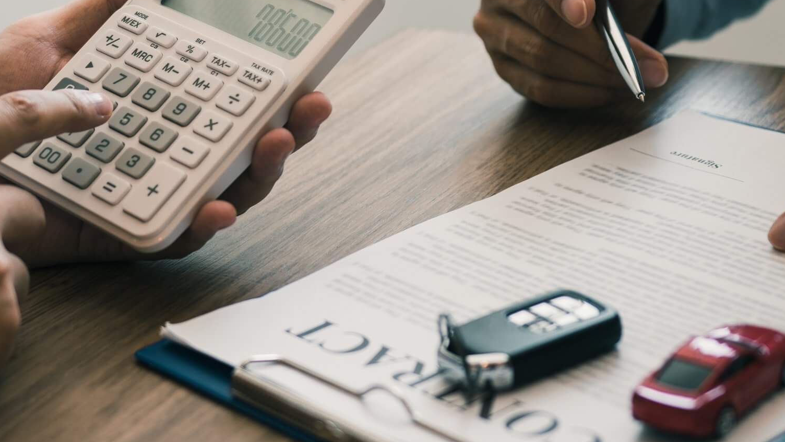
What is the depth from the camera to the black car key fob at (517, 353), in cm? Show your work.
Edge pixels: (438, 367), (621, 330)
Real size across the line of sight ≈ 7.7 cm
Size in the image = sqrt((621 - 438)^2 + (367 - 330)^2) = 187 px
Focal length ≈ 1080 px
Depth = focal length * real size / size in the image = 1080 * 7.7 / 187 = 44.5 cm
